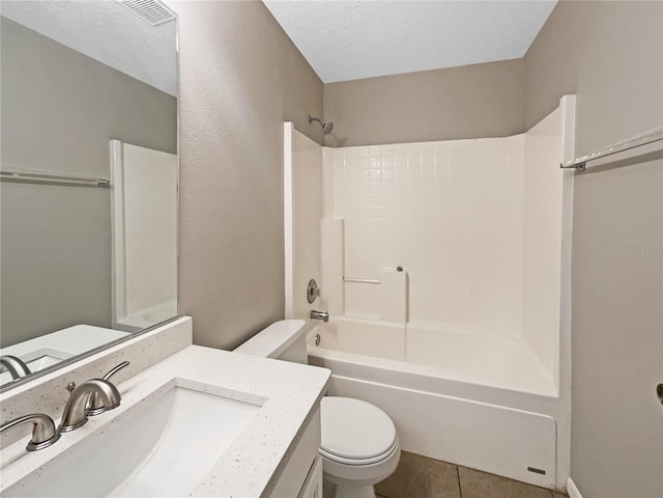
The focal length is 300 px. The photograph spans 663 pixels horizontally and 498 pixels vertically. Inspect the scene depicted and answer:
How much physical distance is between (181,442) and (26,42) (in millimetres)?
1027

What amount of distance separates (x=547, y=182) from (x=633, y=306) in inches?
35.7

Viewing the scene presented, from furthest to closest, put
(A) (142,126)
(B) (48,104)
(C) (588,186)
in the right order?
(C) (588,186), (A) (142,126), (B) (48,104)

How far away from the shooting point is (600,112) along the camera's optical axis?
122cm

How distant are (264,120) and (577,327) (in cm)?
187

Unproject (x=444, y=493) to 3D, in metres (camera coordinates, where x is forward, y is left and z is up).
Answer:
(1.47, -0.55, -1.19)

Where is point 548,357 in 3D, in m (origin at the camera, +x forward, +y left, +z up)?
(1.65, -1.19, -0.59)

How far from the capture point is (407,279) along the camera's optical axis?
2.47m

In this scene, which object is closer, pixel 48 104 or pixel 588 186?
pixel 48 104

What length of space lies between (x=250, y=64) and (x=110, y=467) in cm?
165

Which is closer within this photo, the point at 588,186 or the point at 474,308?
the point at 588,186

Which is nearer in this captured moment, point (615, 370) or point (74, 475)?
point (74, 475)

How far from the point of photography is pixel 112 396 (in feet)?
2.14

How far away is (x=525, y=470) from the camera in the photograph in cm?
152

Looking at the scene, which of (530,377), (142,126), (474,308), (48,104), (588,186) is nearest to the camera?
(48,104)

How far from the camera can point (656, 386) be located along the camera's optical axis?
3.04 feet

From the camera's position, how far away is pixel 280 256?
185 centimetres

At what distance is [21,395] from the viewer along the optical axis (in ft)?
2.05

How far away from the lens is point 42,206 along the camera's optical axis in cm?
71

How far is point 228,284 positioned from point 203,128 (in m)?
0.67

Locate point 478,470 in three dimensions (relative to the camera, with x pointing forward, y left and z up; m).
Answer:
(1.59, -0.77, -1.17)

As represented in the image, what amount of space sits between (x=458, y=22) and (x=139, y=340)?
2.24 metres

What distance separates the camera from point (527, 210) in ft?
6.79
